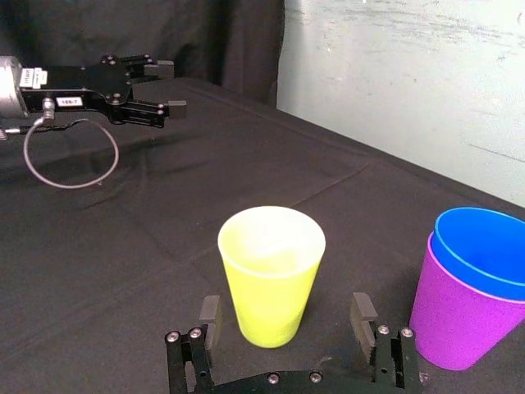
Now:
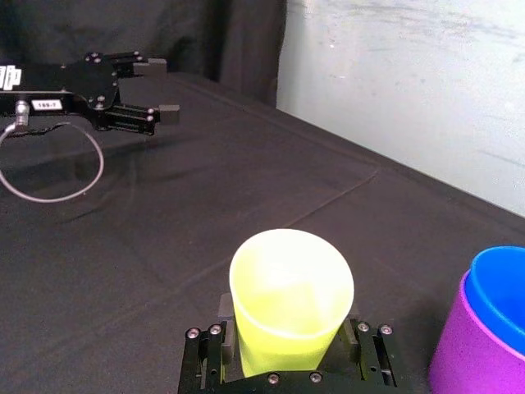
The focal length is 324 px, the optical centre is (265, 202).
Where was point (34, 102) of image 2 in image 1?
[58, 99]
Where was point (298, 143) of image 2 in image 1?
[296, 138]
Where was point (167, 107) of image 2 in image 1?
[175, 103]
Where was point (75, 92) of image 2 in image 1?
[94, 90]
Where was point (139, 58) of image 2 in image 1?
[149, 60]
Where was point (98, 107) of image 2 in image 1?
[114, 102]
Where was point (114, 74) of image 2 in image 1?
[127, 74]
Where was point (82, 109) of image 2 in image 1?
[100, 105]
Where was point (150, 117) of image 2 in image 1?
[160, 111]
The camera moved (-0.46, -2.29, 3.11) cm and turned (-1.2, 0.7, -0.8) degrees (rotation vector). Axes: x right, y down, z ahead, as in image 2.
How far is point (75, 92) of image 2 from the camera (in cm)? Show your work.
Same point in image 1: (94, 90)
Lens distortion: small
Corrected for the turn = (94, 90) rotated by (1.2, -0.7, 0.8) degrees = (89, 79)
Shift in x = 89 − 75 = 14 px
Pixels from centre = 89 − 265 = -176 px
Depth = (focal length × move right − pixels from centre × move ahead) / shift = (324 × (-0.46) − (-176) × 3.11) / 14 = (-149.04 − (-547.36)) / 14 = 398.32 / 14 = 28.5 cm
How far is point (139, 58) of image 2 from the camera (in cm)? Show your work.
Same point in image 1: (149, 60)
Lens distortion: small
Corrected for the turn = (149, 60) rotated by (1.2, -0.7, 0.8) degrees = (145, 50)
Shift in y = 50 − 58 = -8 px, too small to triangulate
Depth ≈ 33.4 cm
